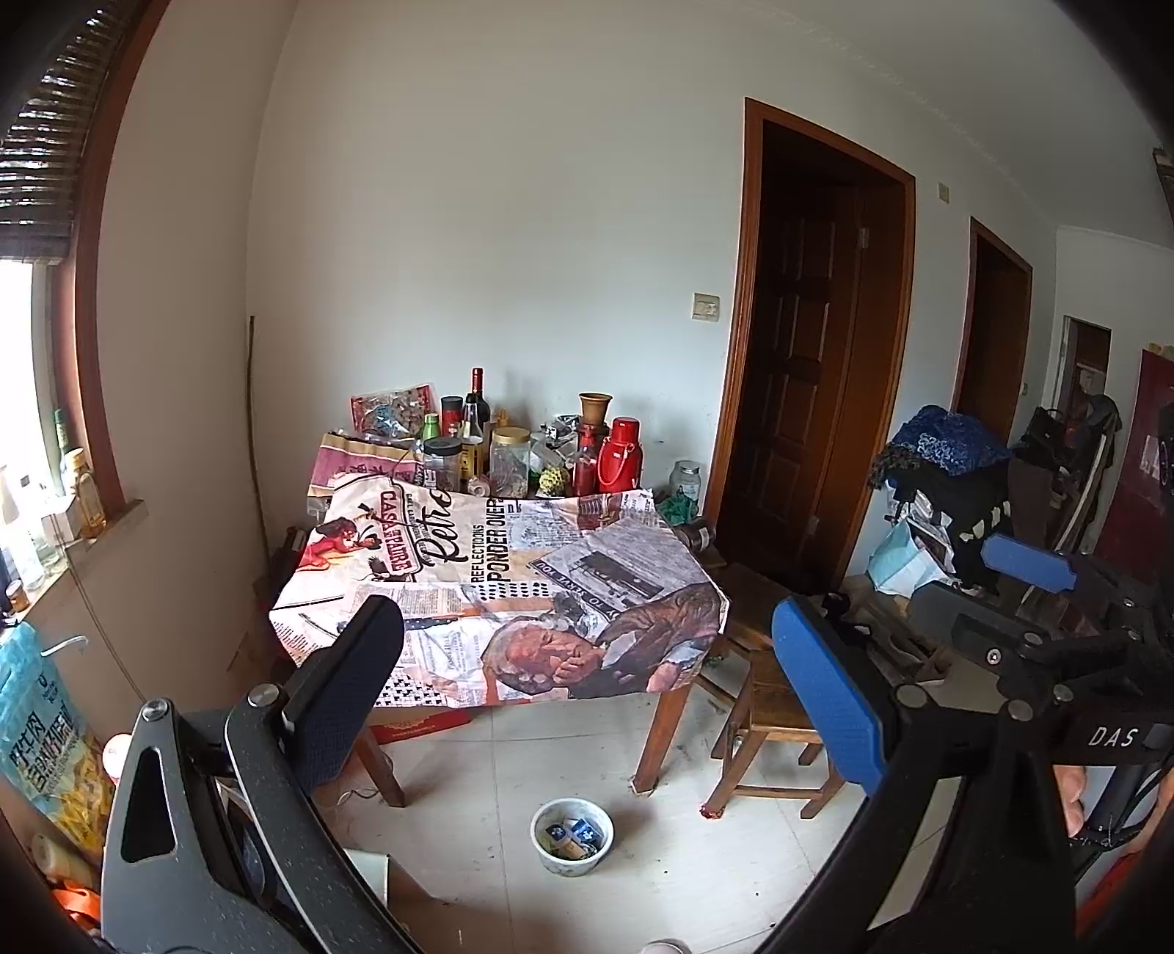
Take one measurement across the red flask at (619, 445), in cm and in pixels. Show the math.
Actual size ≈ 17.7 cm
Endpoints: (619, 417), (619, 492)
Size in the image = 492 - 417 = 75 px
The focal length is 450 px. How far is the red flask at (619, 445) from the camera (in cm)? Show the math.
Depth = focal length × actual size / size in the image = 450 × 17.7 / 75 = 106.2 cm
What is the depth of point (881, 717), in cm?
6.6
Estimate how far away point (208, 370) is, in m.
0.861
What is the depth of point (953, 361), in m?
1.591
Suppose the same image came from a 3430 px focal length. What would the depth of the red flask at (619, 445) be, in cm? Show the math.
Depth = focal length × actual size / size in the image = 3430 × 17.7 / 75 = 809.5 cm
